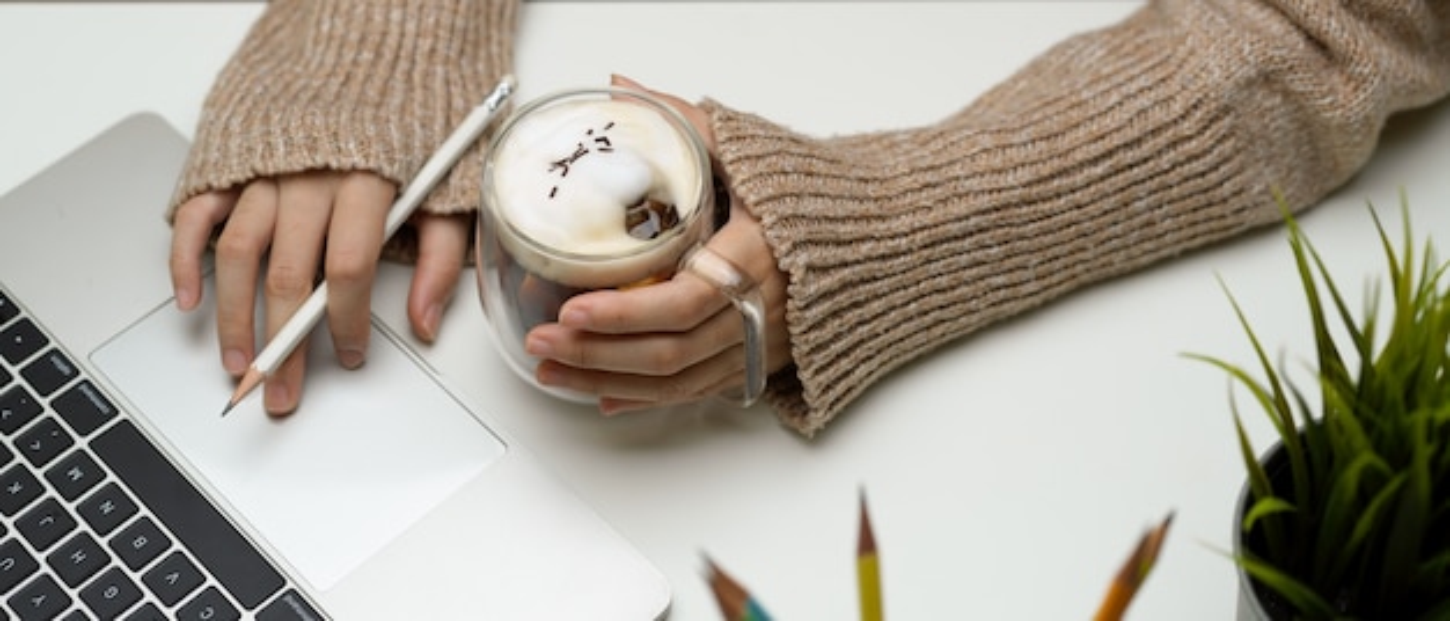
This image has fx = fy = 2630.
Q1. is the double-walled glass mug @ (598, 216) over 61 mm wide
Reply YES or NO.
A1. YES.

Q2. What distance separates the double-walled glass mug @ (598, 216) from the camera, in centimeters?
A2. Approximately 92.3 cm.

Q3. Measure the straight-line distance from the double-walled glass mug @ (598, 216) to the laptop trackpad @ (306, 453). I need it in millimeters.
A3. Around 155 mm.

